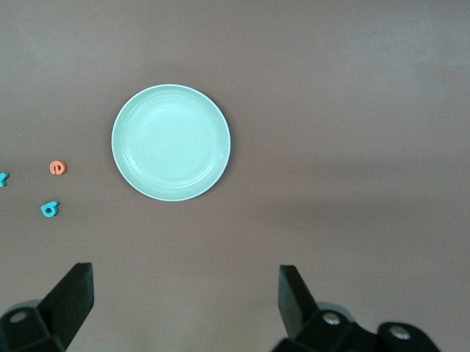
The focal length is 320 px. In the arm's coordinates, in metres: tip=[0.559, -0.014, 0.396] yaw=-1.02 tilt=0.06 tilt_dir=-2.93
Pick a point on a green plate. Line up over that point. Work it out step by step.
Green plate: pixel (172, 142)
Spot straight below the gripper: (206, 152)
Error right in the picture ~ -0.058 m
Error up in the picture ~ 0.016 m
Picture right, in the arm's axes = (cos(yaw), sin(yaw)) = (cos(-1.02), sin(-1.02)) = (0.523, -0.852)
Picture up, in the arm's axes = (-sin(yaw), cos(yaw)) = (0.852, 0.523)
Move = error right * picture right + error up * picture up = -0.058 * (0.523, -0.852) + 0.016 * (0.852, 0.523) = (-0.017, 0.058) m
Goal = tip + move = (0.559, -0.014) + (-0.017, 0.058) = (0.542, 0.044) m
Length of the move = sqrt((-0.017)**2 + 0.058**2) = 0.060 m
Lined up before the move (within 0.02 m)? 0.060 >= 0.02, so no
